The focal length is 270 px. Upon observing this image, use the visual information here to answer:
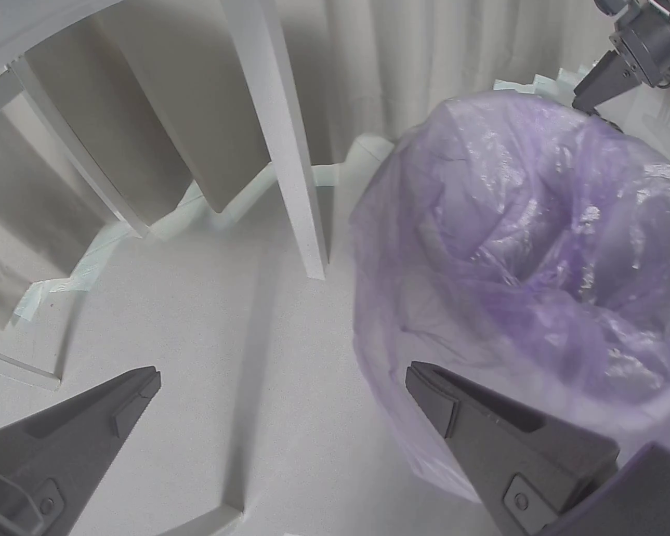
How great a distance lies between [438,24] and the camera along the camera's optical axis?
355 mm

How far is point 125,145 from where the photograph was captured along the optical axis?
0.269 metres

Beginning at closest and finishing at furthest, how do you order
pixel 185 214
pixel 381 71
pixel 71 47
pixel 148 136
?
1. pixel 71 47
2. pixel 148 136
3. pixel 381 71
4. pixel 185 214

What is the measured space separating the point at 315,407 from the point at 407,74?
1.811 ft

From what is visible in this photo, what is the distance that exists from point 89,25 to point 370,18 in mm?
372

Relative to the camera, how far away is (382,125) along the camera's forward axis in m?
0.459

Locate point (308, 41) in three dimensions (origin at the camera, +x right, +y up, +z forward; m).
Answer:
(-0.022, 0.299, 0.284)

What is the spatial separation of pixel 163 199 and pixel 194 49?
0.828 ft

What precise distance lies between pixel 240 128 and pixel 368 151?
0.871ft

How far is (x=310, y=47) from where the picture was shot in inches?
11.54

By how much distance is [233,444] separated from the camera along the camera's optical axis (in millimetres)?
276

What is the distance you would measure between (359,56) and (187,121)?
11.40 inches

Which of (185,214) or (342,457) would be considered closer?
(342,457)

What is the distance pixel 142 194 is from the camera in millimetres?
351

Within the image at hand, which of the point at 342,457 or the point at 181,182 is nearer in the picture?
the point at 342,457

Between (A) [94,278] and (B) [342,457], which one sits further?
(A) [94,278]

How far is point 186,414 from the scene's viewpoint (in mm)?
291

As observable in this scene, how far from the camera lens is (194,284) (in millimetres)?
397

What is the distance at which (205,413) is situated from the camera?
0.293 meters

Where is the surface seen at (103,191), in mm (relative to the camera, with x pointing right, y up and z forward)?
(-356, 114, 307)

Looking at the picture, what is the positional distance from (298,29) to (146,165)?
29.3cm

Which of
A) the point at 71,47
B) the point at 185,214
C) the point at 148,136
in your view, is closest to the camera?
the point at 71,47

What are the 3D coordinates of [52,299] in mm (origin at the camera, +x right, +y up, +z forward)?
(-572, -88, 364)
